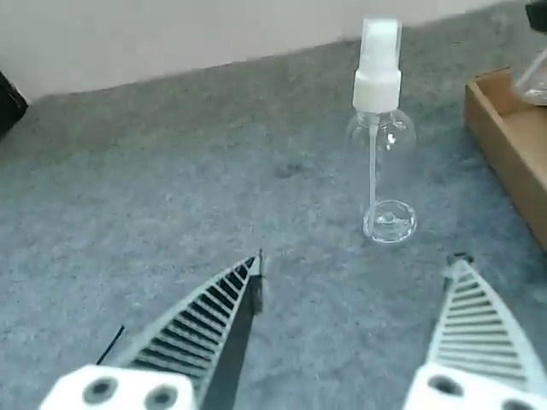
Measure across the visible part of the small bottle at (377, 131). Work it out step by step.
True size ≈ 3.3 cm
Endpoints: (350, 135), (412, 126)
Size in pixels = √((412 − 350)² + (135 − 126)²) = 63 px
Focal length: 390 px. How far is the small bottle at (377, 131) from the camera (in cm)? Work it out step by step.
Distance = focal length × true size ÷ size in pixels = 390 × 3.3 ÷ 63 = 20.4 cm
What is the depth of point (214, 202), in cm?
33.7
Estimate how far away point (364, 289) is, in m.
0.249
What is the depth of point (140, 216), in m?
0.352
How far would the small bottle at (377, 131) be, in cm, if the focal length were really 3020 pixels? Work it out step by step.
Distance = focal length × true size ÷ size in pixels = 3020 × 3.3 ÷ 63 = 158.2 cm
